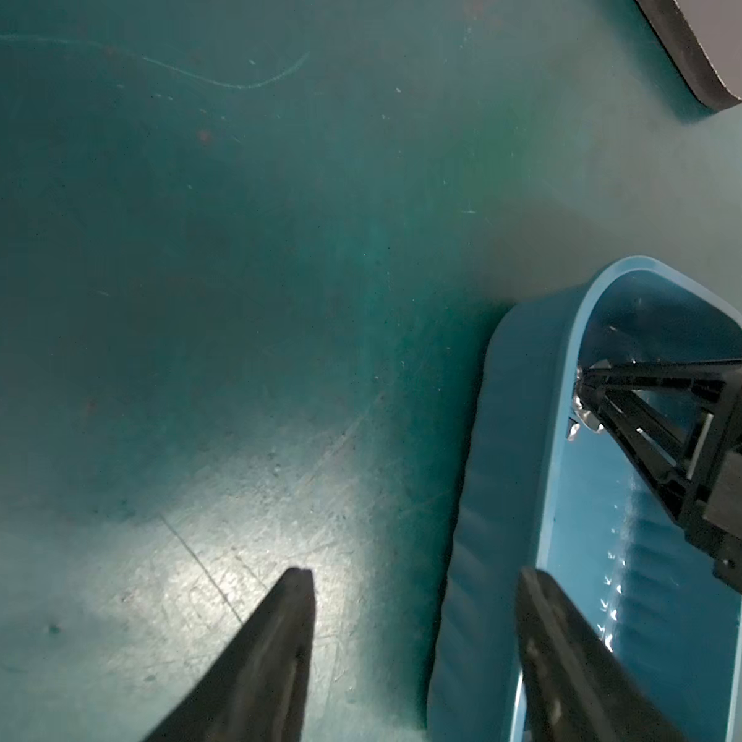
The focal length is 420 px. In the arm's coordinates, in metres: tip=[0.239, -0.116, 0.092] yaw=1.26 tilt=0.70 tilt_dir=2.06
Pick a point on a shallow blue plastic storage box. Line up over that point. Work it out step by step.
Shallow blue plastic storage box: pixel (615, 570)
Spot straight below the gripper: (315, 499)
Offset right in the image ≈ 0.189 m
Offset up in the image ≈ -0.069 m
Image right, in the arm's axes = (cos(yaw), sin(yaw)) = (cos(1.26), sin(1.26)) = (0.306, 0.952)
Image up, in the arm's axes = (-sin(yaw), cos(yaw)) = (-0.952, 0.306)
Move = offset right * image right + offset up * image up = 0.189 * (0.306, 0.952) + (-0.069) * (-0.952, 0.306) = (0.124, 0.159) m
Target = tip + move = (0.239, -0.116) + (0.124, 0.159) = (0.363, 0.043) m
Distance to move = sqrt(0.124^2 + 0.159^2) = 0.202 m
Lined up before moving (within 0.02 m)? 0.202 >= 0.02, so no
